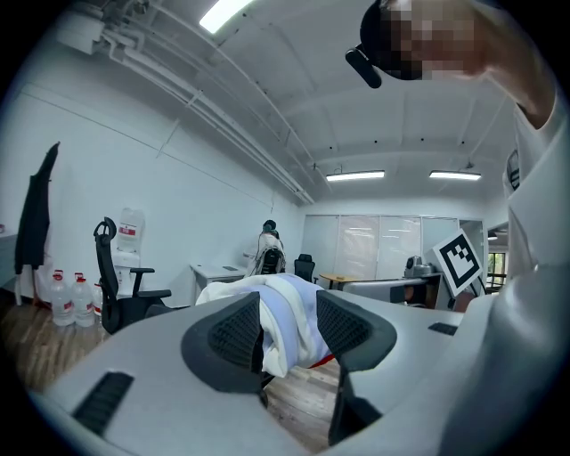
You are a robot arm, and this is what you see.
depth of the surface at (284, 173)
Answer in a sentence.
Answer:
Seen from the camera, the surface at (284, 173) lies at a depth of 8.4 feet.
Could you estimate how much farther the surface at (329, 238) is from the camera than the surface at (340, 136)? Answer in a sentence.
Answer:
Relative to the surface at (340, 136), the surface at (329, 238) is further back by 3.6 feet.
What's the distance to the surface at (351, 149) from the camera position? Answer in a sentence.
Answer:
The depth of the surface at (351, 149) is 8.6 feet.
